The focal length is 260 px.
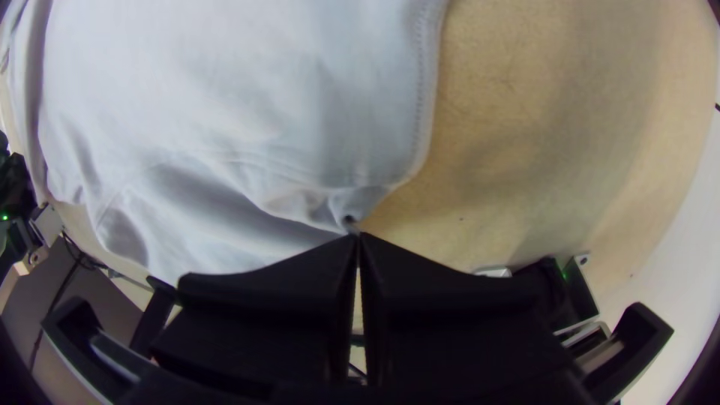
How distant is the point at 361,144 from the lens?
92mm

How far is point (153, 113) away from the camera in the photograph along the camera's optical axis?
0.297ft

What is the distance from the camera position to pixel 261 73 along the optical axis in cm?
8.1

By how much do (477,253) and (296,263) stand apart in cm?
11.1

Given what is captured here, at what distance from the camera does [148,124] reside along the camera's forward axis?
9.3cm

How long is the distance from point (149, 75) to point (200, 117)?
0.039 m

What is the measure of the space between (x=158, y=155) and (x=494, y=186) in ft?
0.536

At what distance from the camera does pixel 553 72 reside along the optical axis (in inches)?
2.93

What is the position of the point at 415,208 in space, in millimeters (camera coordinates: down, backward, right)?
(16, -114, 25)

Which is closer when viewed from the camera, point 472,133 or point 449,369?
point 449,369

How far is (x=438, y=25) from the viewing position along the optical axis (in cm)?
7.0

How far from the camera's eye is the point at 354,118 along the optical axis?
8.8 centimetres

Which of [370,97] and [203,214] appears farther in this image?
[203,214]

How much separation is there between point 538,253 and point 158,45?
23.7cm

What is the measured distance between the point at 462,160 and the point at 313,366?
91 millimetres

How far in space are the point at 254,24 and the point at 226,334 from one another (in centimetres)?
9.1

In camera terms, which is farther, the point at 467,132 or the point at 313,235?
the point at 313,235

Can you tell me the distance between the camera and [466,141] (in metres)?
0.095

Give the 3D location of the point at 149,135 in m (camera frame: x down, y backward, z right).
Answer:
(-0.018, -0.096, -0.106)

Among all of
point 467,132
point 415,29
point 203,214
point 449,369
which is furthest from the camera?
point 203,214

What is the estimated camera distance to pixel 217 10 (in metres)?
0.070

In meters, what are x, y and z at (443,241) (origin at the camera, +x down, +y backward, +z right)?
(0.036, -0.126, 0.043)

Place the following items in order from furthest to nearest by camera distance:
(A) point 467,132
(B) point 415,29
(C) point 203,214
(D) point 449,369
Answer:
(C) point 203,214 → (A) point 467,132 → (B) point 415,29 → (D) point 449,369
